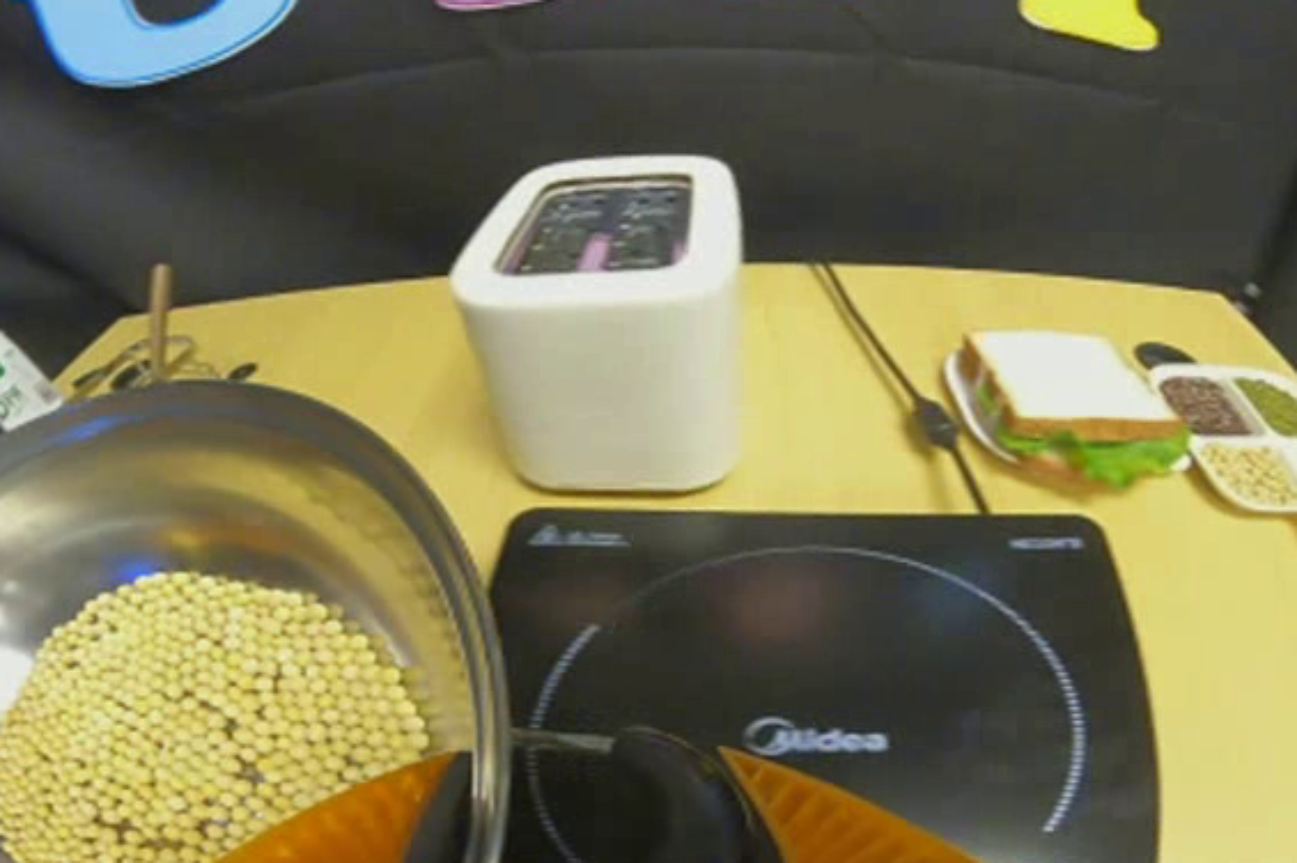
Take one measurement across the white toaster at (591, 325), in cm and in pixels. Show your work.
True size ≈ 11.4 cm
Edge pixels: (464, 325), (742, 325)
Size in the image = 742 - 464 = 278 px
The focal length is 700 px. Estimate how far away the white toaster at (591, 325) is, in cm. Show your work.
Distance = focal length · true size / size in the image = 700 · 11.4 / 278 = 28.7 cm
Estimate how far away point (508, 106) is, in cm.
51.3
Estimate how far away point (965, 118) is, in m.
0.44
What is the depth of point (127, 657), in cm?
20.3
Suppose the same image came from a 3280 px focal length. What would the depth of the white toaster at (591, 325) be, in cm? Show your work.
Distance = focal length · true size / size in the image = 3280 · 11.4 / 278 = 134.5 cm
